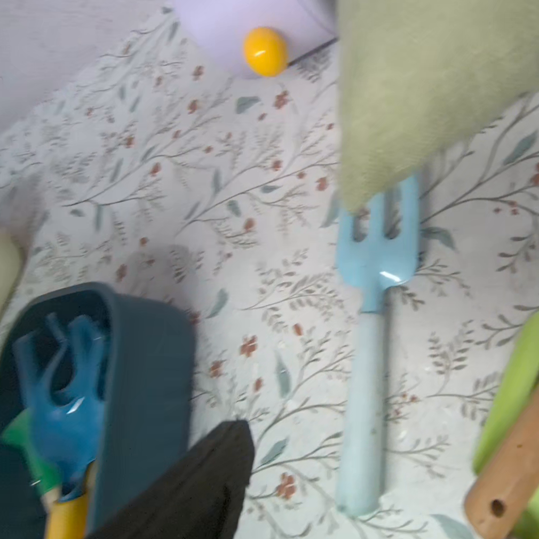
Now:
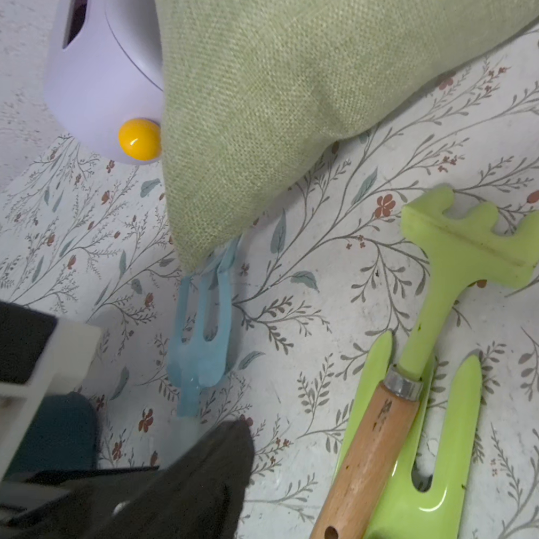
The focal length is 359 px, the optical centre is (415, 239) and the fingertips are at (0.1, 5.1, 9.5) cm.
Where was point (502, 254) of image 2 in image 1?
out of view
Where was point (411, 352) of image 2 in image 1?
out of view
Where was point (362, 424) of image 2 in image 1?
[531, 404]
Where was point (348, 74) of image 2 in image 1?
out of view
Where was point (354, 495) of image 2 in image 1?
[527, 474]
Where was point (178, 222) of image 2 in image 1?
[356, 156]
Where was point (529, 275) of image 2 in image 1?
out of view
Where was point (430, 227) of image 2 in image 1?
out of view
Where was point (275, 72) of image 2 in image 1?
[528, 4]
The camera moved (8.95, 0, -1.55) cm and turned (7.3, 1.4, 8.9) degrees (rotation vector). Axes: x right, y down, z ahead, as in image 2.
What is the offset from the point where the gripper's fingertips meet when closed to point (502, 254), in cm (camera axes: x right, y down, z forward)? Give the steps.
Same point in image 1: out of view, so can't triangulate
Estimated depth ~ 17.1 cm
Right of the camera = (x - centre x) * depth / focal length = (502 - 415) * 17.1 / 359 = 4.1 cm
Down from the camera = (y - centre y) * depth / focal length = (254 - 239) * 17.1 / 359 = 0.7 cm
Offset = (right, down, depth) - fingertips = (4.1, 0.7, 17.1) - (0.1, 5.1, 9.5) = (4.0, -4.4, 7.6) cm
Between the fingers? no
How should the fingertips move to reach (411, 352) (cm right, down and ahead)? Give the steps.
Same point in image 1: out of view, so can't triangulate
Estimated depth ~ 17.7 cm
Right of the camera ~ -0.2 cm
Down from the camera ~ 5.2 cm
Offset = (right, down, depth) - fingertips = (-0.2, 5.2, 17.7) - (0.1, 5.1, 9.5) = (-0.3, 0.1, 8.2) cm
Between the fingers? no
